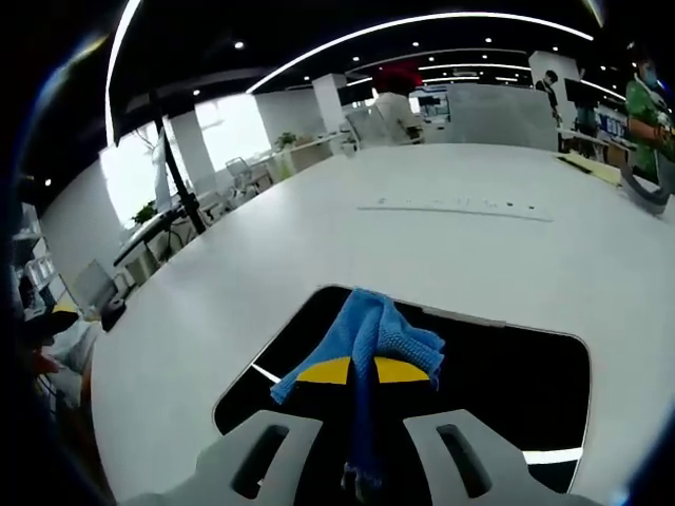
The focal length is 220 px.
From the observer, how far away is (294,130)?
16.289 feet

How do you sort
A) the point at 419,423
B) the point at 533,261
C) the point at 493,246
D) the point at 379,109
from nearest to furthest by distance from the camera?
the point at 419,423 → the point at 533,261 → the point at 493,246 → the point at 379,109

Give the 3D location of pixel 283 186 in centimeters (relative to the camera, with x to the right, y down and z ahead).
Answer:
(-22.4, -24.0, 68.5)

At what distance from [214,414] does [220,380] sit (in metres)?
0.04

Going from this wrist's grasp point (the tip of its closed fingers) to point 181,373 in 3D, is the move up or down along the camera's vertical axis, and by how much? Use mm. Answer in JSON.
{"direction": "down", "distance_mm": 58}

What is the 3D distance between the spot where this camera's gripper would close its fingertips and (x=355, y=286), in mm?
79

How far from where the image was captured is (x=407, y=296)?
0.570 feet

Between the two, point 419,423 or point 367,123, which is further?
point 367,123

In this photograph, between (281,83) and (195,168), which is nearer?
(195,168)

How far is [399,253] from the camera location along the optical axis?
22.4cm

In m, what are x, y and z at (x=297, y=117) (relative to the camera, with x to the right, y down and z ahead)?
(-1.411, -3.752, 4.940)

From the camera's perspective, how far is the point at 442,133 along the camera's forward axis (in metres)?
1.97

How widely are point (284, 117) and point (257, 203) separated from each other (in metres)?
5.54

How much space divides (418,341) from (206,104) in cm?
552.2

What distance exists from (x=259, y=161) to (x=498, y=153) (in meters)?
4.01

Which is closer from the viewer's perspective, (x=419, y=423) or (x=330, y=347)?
(x=419, y=423)

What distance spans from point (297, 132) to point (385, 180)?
5.78m

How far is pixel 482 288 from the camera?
0.16m

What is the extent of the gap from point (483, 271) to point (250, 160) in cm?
518.1

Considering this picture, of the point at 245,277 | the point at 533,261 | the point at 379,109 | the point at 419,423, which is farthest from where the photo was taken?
the point at 379,109

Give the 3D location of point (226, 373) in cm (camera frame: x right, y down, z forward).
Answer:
(-10.4, 9.6, 14.6)

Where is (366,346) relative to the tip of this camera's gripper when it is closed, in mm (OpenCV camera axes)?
(-3, -9, -16)

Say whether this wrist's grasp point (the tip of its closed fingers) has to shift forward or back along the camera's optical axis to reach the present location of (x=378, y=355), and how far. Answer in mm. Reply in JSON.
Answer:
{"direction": "back", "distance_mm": 20}

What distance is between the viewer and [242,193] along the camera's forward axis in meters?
3.54

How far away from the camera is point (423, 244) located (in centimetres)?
22.6

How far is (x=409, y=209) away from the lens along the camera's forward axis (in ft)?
0.99

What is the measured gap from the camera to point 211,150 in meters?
3.57
